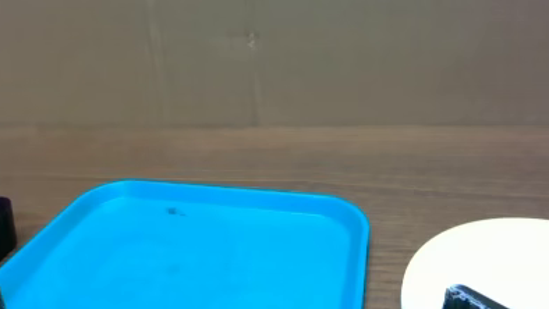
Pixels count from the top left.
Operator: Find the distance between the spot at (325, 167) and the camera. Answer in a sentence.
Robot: From the lens, the spot at (325, 167) is about 52.2 cm away.
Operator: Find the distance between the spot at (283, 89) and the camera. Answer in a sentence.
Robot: From the lens, the spot at (283, 89) is about 62.1 cm away.
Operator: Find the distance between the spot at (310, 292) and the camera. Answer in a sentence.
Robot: From the lens, the spot at (310, 292) is about 34.4 cm away.
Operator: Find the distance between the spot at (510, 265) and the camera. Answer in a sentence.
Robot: From the lens, the spot at (510, 265) is about 34.5 cm away.
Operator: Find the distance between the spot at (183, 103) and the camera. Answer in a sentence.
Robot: From the lens, the spot at (183, 103) is about 65.9 cm away.
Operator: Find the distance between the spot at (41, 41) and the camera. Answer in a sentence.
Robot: From the lens, the spot at (41, 41) is about 66.0 cm away.
